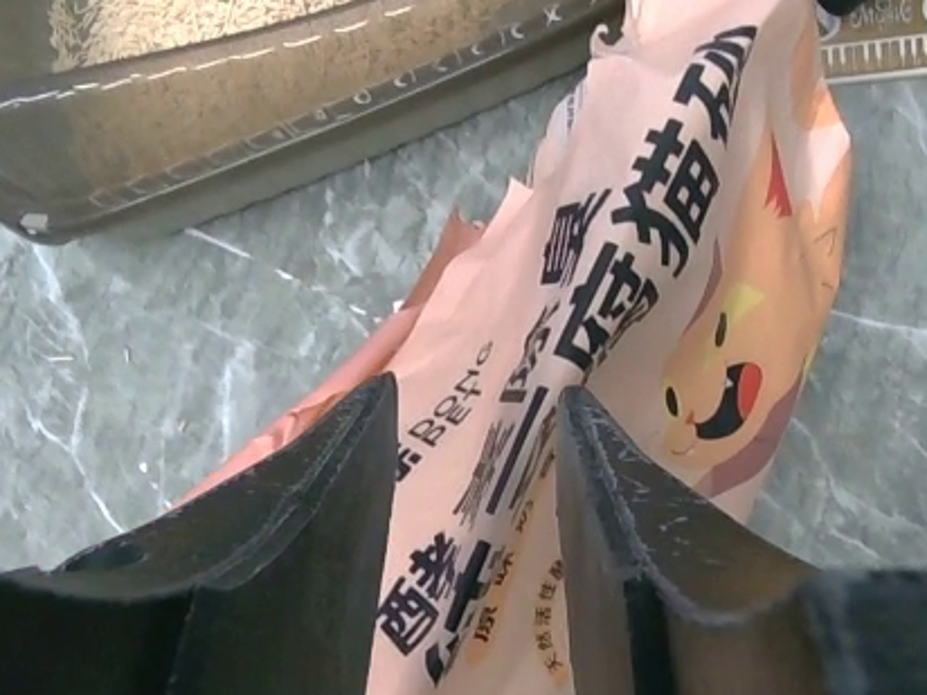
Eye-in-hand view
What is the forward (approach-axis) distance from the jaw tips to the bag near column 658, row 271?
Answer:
Around 41 millimeters.
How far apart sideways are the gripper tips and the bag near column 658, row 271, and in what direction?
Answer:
Right 36 millimeters.
